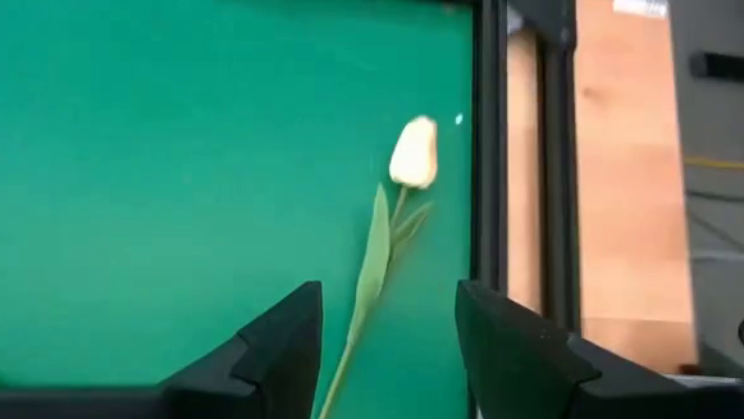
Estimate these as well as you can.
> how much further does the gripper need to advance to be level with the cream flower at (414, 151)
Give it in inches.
The gripper's remaining advance to be level with the cream flower at (414, 151) is 7.9 in.
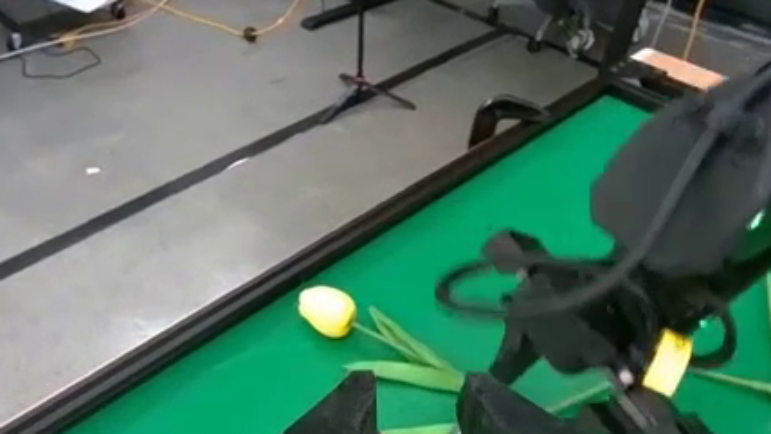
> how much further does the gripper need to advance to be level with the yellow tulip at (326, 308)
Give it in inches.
The gripper's remaining advance to be level with the yellow tulip at (326, 308) is 12.6 in.
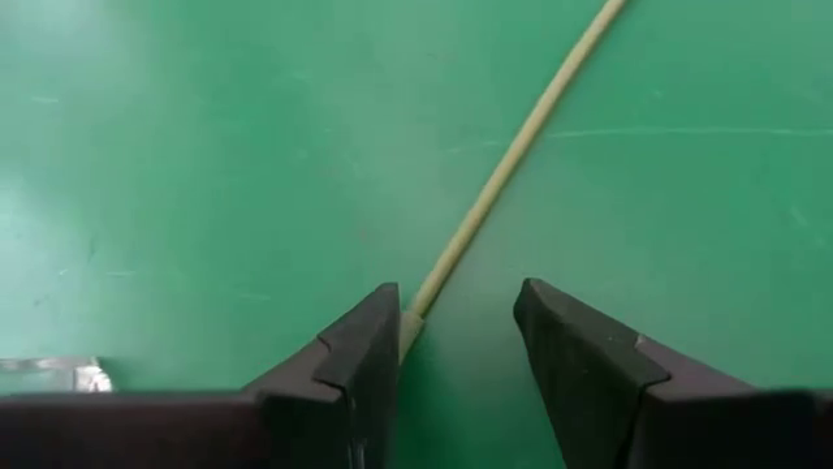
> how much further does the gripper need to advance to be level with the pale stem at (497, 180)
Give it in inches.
The gripper's remaining advance to be level with the pale stem at (497, 180) is 0.8 in.
